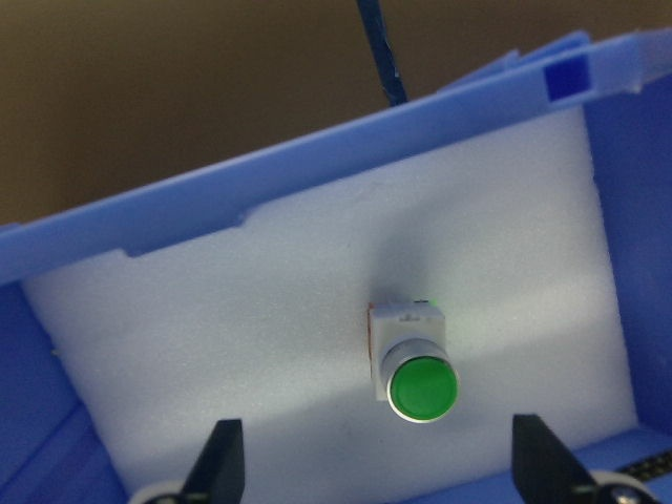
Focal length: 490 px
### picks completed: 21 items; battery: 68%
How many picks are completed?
21 items have been picked so far.

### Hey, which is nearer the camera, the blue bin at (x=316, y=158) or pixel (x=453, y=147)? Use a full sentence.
For the blue bin at (x=316, y=158) versus pixel (x=453, y=147), closer to the camera is the blue bin at (x=316, y=158).

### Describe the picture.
A green push button with a white body sits on white padding inside a blue bin, with dark gripper fingers at the bottom edge.

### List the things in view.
Blue bin, white padding, green button, gripper fingers

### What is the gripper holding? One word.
Nothing

